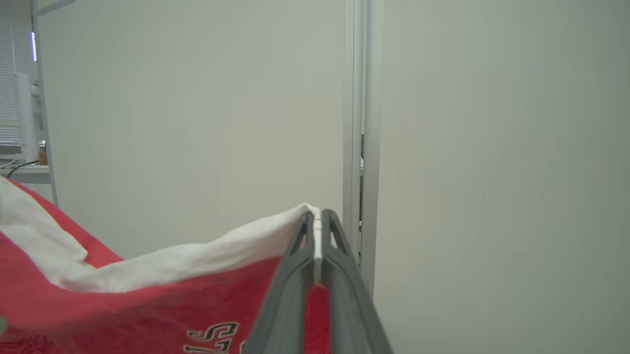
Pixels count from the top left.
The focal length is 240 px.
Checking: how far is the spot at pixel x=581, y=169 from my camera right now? 0.39 m
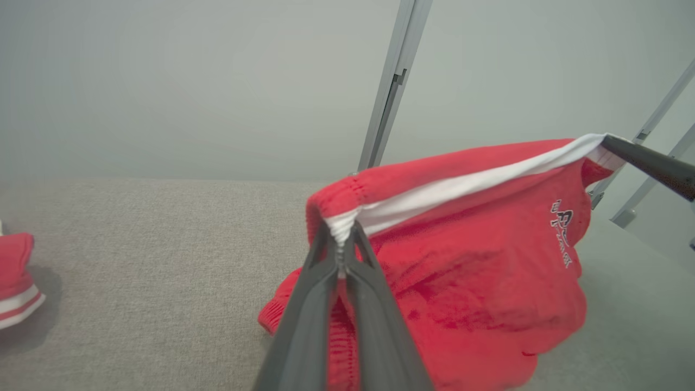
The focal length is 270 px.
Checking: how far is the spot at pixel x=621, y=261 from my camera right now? 0.38 m
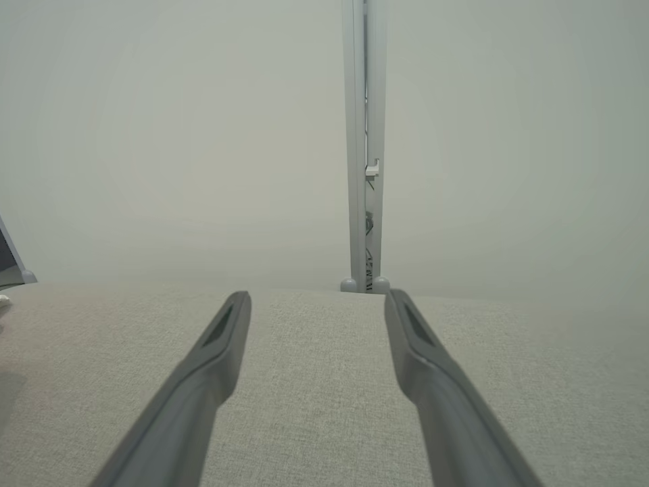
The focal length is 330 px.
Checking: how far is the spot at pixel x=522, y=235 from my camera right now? 0.67 m
